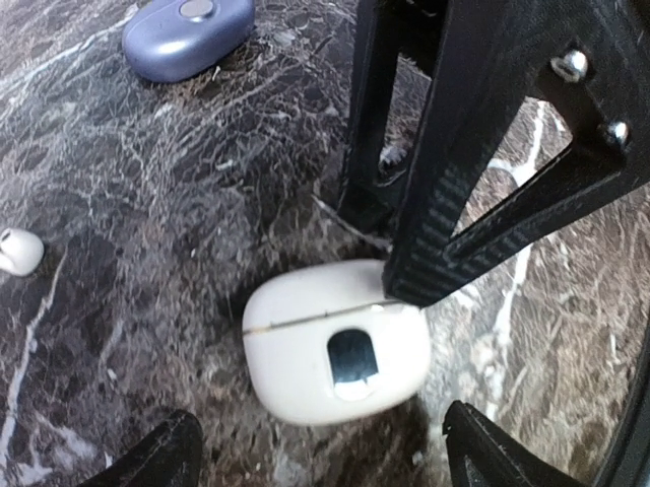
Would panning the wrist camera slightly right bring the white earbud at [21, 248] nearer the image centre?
no

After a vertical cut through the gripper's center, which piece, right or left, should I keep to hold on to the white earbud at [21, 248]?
left

